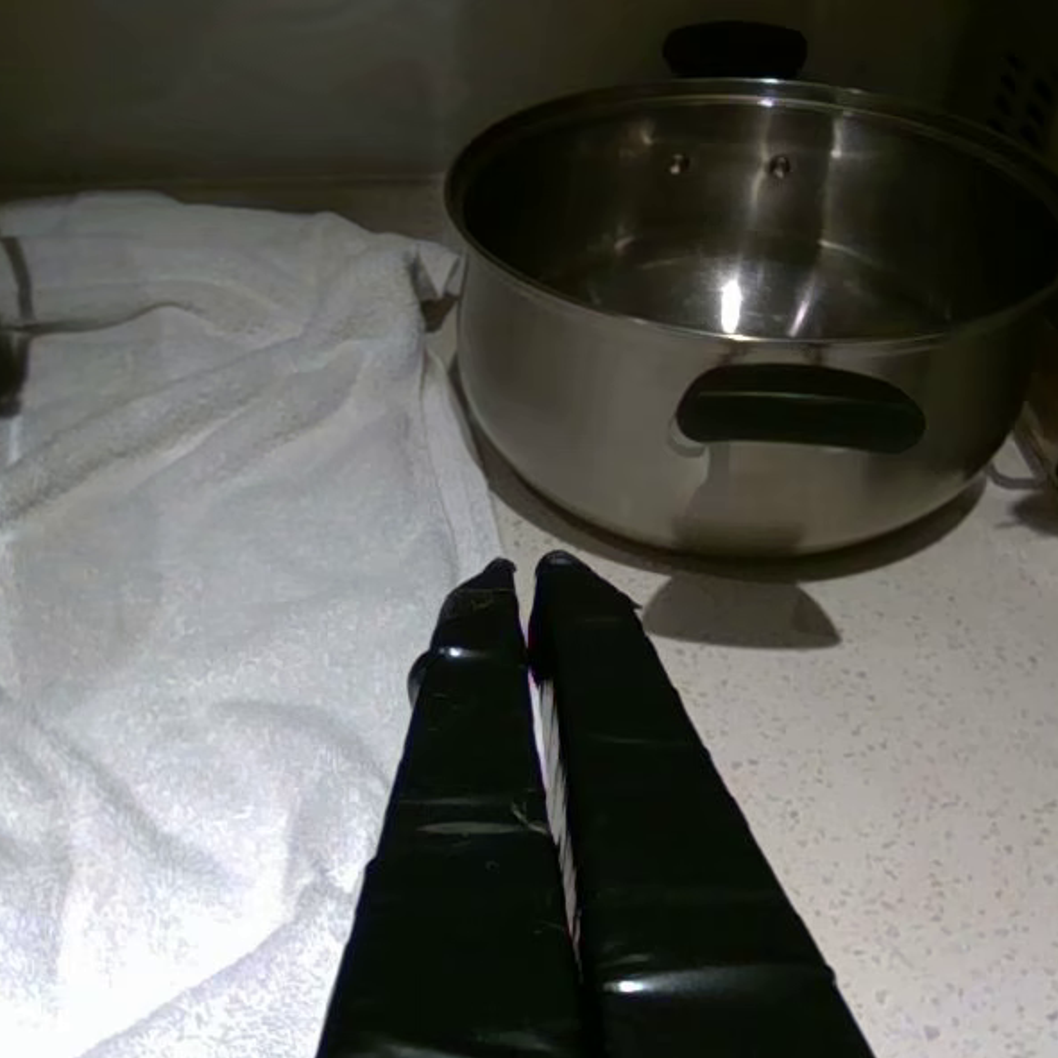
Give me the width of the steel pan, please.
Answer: 218 mm.
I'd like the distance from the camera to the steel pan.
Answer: 561 mm.
